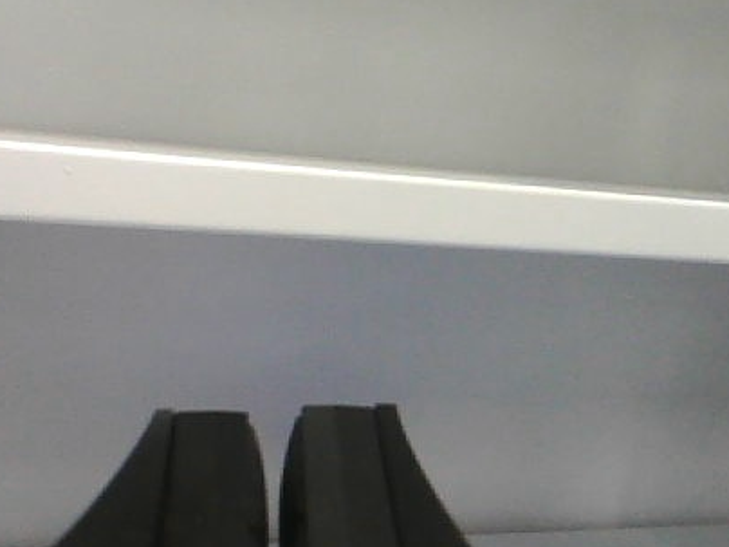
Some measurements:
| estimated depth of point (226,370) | 0.606 m |
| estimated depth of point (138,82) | 0.558 m |
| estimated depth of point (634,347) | 0.736 m |
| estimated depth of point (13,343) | 0.548 m |
